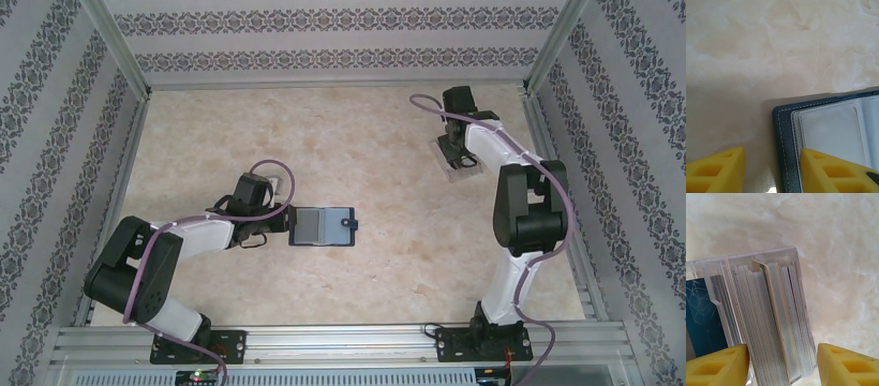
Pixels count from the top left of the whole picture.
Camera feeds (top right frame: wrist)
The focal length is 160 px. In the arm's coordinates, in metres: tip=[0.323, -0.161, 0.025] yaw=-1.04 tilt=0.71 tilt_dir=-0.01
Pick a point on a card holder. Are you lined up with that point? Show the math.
Card holder: pixel (839, 132)
Spot straight below the gripper: (765, 151)
Offset right in the picture ≈ 0.055 m
Offset up in the picture ≈ 0.012 m
Picture right, in the arm's axes = (cos(yaw), sin(yaw)) = (cos(-1.04), sin(-1.04)) = (0.506, -0.862)
Picture up, in the arm's axes = (-sin(yaw), cos(yaw)) = (0.862, 0.506)
Move = offset right × picture right + offset up × picture up = 0.055 × (0.506, -0.862) + 0.012 × (0.862, 0.506) = (0.038, -0.041) m
New position = tip + move = (0.323, -0.161) + (0.038, -0.041) = (0.361, -0.202) m
Length of the move = √(0.038² + (-0.041)²) = 0.056 m
Lined up (within 0.02 m)? 0.056 ≥ 0.02, so no
